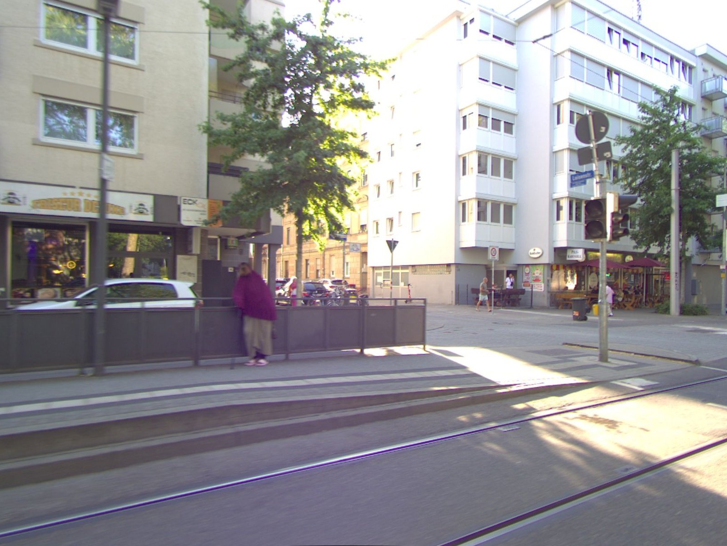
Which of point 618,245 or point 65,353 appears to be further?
point 618,245

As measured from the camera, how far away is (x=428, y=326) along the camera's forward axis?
1431 centimetres

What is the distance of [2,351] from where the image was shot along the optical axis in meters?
5.15

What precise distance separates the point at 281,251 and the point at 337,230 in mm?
36726

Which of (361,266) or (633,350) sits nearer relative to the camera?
(633,350)

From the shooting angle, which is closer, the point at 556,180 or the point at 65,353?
the point at 65,353

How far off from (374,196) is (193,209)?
73.0ft

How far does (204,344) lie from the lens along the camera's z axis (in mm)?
6433

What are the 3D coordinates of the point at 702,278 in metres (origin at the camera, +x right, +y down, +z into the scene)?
(26.16, 0.43, 35.48)

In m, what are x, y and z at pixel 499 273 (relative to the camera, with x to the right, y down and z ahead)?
(8.31, 0.02, 27.81)

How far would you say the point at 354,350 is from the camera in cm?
790

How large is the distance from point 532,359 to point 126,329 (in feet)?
22.4

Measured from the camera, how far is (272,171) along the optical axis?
11.6 meters

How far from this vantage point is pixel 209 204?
1340cm

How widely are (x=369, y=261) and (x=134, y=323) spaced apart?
2891 cm

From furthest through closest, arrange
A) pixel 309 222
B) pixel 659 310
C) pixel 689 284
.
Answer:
pixel 689 284
pixel 659 310
pixel 309 222

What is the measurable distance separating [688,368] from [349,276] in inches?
1197

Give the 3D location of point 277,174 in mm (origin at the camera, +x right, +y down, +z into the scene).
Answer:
(-2054, -2269, 10639)

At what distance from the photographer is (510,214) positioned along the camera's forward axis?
92.5 ft

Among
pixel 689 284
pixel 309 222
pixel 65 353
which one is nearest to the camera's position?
pixel 65 353

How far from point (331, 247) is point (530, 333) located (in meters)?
28.9

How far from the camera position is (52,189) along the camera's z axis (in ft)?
36.6

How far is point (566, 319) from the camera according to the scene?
1754 cm
